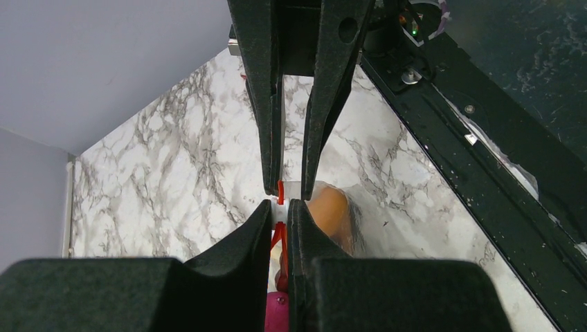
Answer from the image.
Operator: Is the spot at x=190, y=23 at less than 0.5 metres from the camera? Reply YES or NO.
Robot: NO
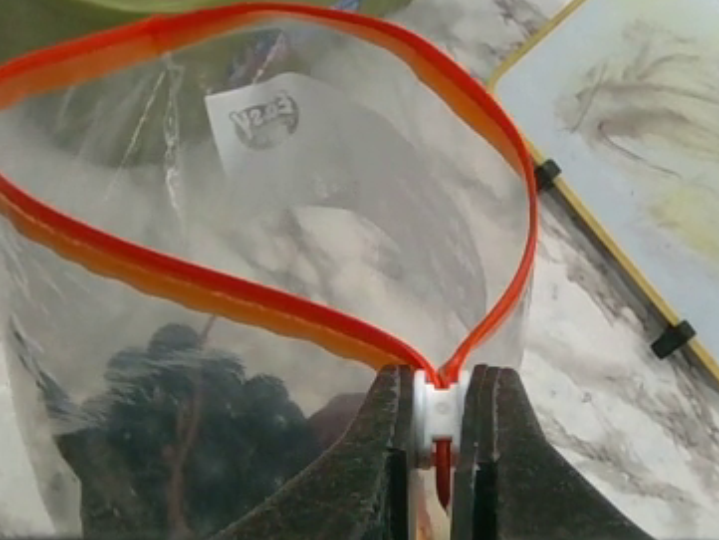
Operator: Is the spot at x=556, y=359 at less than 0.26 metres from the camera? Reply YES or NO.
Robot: NO
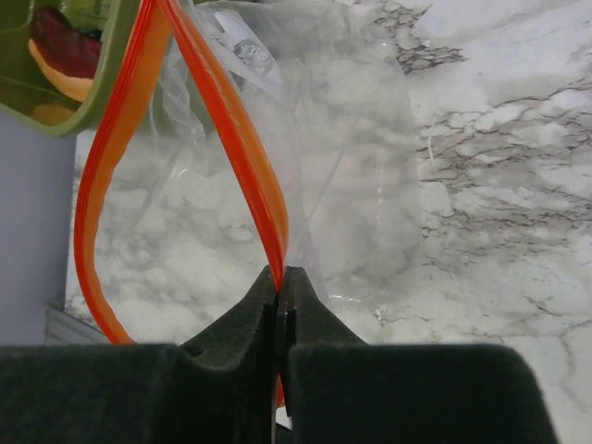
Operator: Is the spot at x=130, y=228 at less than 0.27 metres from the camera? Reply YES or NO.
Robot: NO
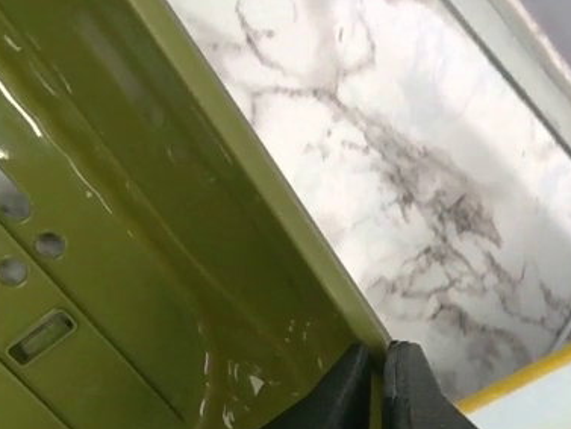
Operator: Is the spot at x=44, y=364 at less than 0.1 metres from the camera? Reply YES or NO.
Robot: NO
